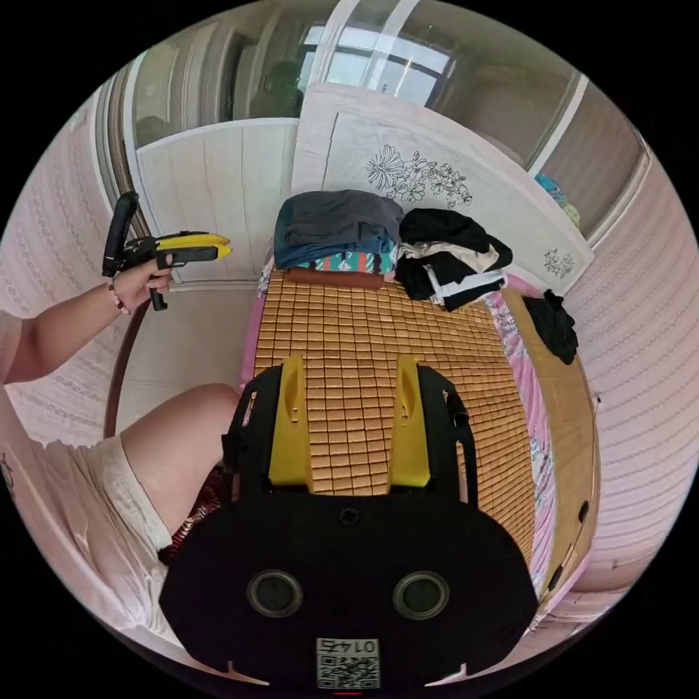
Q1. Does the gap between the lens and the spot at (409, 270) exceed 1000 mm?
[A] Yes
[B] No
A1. [B]

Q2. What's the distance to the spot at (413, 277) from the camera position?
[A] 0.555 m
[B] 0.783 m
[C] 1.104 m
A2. [A]

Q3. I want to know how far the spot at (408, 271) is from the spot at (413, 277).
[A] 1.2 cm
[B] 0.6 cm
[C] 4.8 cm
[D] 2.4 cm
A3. [D]

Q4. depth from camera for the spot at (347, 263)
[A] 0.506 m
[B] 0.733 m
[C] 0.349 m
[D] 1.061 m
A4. [A]

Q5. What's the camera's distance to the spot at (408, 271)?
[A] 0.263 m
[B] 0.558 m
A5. [B]

